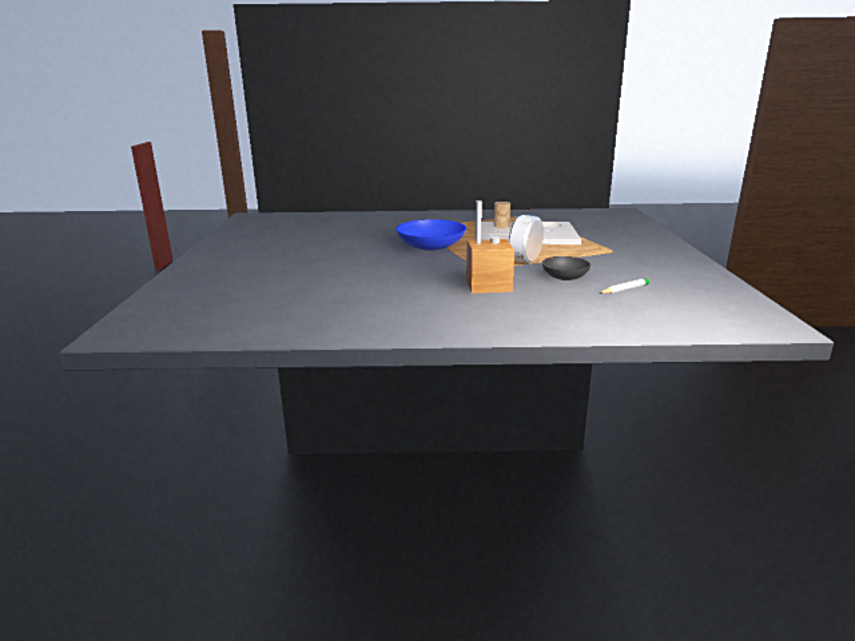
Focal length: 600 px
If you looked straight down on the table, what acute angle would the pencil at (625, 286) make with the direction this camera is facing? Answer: ~61°
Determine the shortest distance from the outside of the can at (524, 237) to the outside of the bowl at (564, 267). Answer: ~3.9 cm
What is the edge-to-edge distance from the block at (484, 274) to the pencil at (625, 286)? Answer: ~13.6 cm
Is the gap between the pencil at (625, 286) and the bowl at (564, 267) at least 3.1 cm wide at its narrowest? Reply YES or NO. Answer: YES
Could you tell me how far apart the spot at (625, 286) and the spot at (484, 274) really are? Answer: ~23.2 cm
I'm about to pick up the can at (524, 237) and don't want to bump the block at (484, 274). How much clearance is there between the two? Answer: ~7.0 cm
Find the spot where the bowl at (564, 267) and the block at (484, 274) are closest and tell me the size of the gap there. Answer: ~6.5 cm
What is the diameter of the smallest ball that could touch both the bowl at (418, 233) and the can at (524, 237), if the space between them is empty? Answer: ~11.8 cm
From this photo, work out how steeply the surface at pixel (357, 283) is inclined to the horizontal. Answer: ~0°
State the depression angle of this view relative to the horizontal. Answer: ~23°
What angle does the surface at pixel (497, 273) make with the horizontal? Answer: ~90°
